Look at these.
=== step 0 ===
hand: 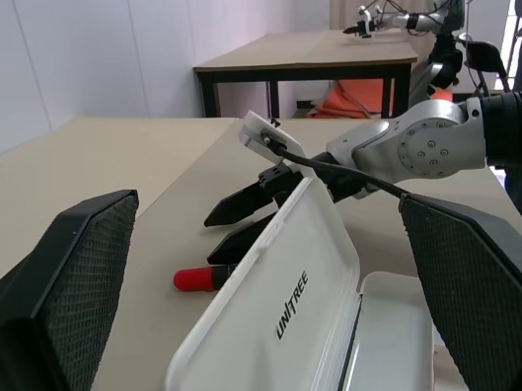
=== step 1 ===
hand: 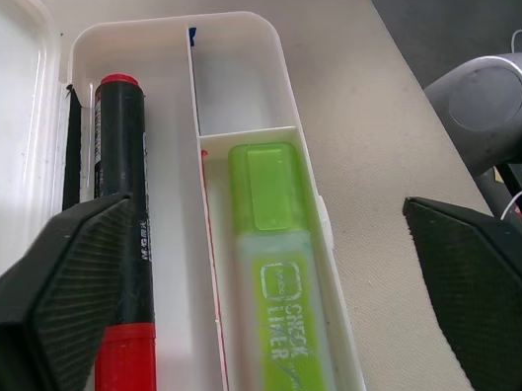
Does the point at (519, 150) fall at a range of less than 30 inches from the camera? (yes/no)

yes

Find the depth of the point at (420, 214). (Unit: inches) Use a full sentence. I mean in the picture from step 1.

Measured from the camera, the point at (420, 214) is 3.8 inches away.

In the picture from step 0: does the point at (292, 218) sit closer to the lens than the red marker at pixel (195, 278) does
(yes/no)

yes

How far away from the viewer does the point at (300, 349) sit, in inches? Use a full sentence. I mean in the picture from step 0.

The point at (300, 349) appears at a camera distance of 8.9 inches.

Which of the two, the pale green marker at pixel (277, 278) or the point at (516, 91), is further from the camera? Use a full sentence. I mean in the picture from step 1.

From the camera's viewpoint, the farther of the pale green marker at pixel (277, 278) and the point at (516, 91) is the point at (516, 91).

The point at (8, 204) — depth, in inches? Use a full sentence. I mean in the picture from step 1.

The point at (8, 204) has a depth from the camera of 5.4 inches.

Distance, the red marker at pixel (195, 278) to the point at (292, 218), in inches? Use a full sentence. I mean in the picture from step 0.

The actual distance between the red marker at pixel (195, 278) and the point at (292, 218) is close to 4.8 inches.

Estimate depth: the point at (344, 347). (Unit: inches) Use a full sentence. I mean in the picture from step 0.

The photo places the point at (344, 347) at a depth of 10.2 inches.

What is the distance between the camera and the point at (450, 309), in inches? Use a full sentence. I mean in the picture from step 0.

In camera coordinates, the point at (450, 309) has a depth of 3.2 inches.

